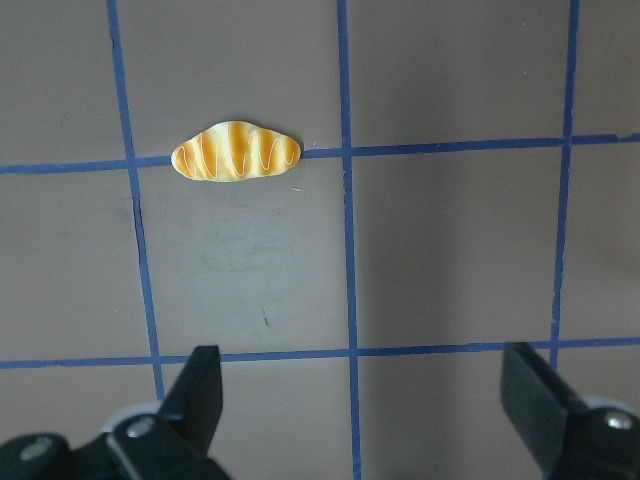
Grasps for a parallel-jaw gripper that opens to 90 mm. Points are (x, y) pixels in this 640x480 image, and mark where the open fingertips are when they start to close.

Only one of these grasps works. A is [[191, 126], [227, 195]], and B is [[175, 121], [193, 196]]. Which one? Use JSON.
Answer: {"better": "A", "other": "off_balance"}

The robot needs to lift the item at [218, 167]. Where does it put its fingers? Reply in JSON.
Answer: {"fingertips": [[229, 111], [244, 188]]}

